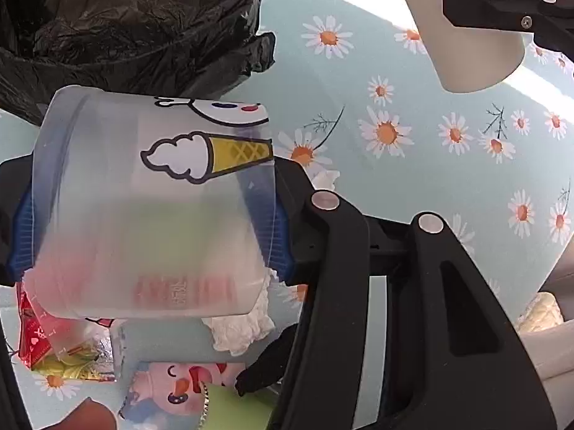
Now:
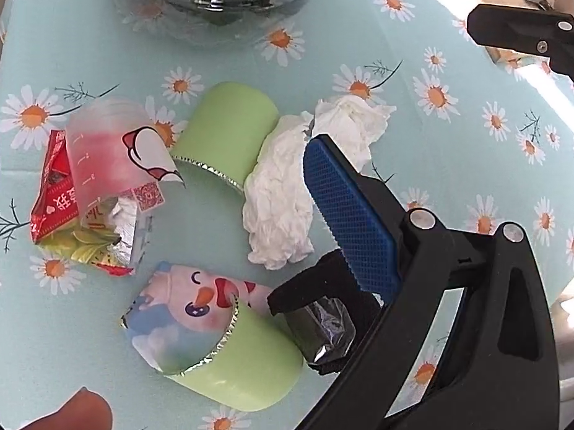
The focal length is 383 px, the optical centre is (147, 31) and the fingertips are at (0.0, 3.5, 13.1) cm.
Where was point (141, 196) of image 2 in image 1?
[104, 323]
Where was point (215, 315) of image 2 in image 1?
[194, 400]
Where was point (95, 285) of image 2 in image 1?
[90, 390]
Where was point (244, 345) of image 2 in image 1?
[223, 423]
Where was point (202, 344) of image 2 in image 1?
[188, 425]
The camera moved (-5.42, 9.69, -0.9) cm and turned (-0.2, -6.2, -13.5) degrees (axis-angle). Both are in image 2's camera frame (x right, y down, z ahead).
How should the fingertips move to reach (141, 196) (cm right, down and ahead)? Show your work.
Match in image 1: (104, 323)
Lens distortion: too large to triangulate
Depth by eye ≈ 25.7 cm
Right of the camera ≈ -0.5 cm
Down from the camera ≈ 11.9 cm
Offset = (right, down, depth) - fingertips = (-0.5, 11.9, 25.7) - (0.0, 3.5, 13.1) = (-0.5, 8.4, 12.6) cm
Between the fingers? no
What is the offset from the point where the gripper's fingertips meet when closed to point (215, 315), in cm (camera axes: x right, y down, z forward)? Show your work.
Match in image 1: (194, 400)
Lens distortion: too large to triangulate
Depth by eye ≈ 18.8 cm
Right of the camera ≈ 4.3 cm
Down from the camera ≈ 17.9 cm
Offset = (right, down, depth) - fingertips = (4.3, 17.9, 18.8) - (0.0, 3.5, 13.1) = (4.3, 14.4, 5.7) cm
Between the fingers? no
